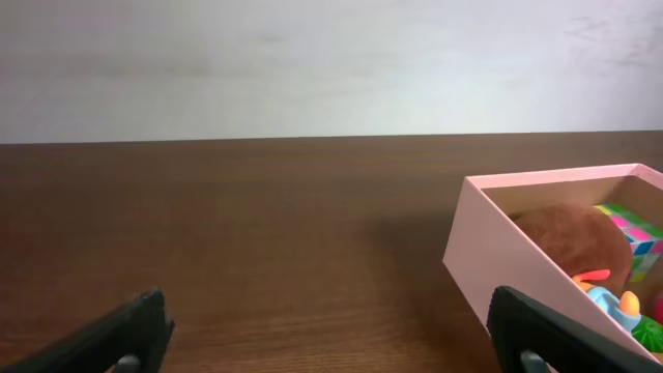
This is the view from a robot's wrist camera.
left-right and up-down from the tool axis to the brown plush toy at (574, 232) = 20.2cm to the right, 8.4cm down
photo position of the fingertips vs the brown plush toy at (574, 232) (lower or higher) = lower
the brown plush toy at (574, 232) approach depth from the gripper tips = 16.3cm
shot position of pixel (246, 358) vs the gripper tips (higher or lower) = lower
